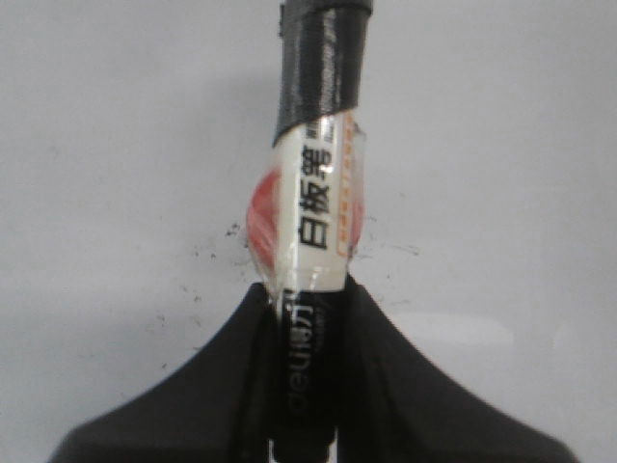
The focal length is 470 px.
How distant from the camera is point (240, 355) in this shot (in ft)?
0.276

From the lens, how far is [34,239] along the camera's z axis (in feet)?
0.687

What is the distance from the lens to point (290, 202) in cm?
10.2

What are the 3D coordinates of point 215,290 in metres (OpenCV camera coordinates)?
(-0.044, 0.037, 0.220)

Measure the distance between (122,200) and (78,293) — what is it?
5.5 cm

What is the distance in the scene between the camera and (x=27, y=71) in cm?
17.9

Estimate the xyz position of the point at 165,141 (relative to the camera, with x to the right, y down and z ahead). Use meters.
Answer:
(-0.058, -0.028, 0.190)

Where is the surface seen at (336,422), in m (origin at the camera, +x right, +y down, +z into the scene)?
(0.006, 0.046, 0.103)

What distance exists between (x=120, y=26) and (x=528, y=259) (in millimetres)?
191

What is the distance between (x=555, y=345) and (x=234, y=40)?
0.661 feet

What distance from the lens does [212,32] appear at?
0.567ft

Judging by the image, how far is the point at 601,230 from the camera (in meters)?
0.204

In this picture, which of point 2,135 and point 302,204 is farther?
point 2,135

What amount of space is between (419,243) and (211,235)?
92 mm

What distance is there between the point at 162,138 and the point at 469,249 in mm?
139

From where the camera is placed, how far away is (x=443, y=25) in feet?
0.560

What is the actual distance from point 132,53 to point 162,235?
0.076m

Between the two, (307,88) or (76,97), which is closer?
(307,88)

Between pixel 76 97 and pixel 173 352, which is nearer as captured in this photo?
pixel 76 97

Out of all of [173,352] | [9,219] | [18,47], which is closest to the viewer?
[18,47]

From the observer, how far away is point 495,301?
22.0 centimetres

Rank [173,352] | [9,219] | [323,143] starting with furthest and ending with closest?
[173,352] > [9,219] > [323,143]

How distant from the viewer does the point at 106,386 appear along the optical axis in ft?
0.797
